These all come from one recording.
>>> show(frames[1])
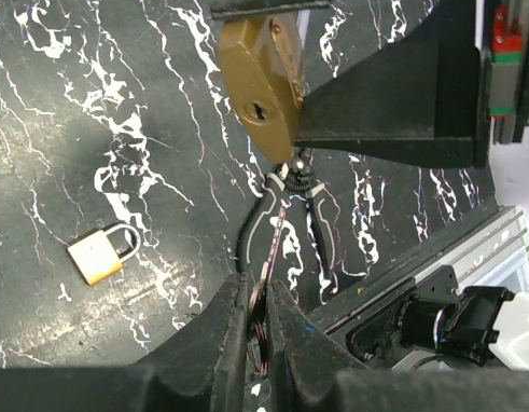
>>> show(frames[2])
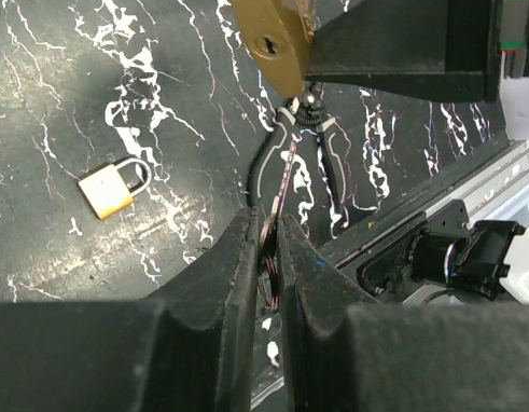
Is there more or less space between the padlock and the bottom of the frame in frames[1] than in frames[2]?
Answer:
Less
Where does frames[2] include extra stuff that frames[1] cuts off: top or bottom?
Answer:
Bottom
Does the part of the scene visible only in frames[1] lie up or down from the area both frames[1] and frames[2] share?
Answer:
Up
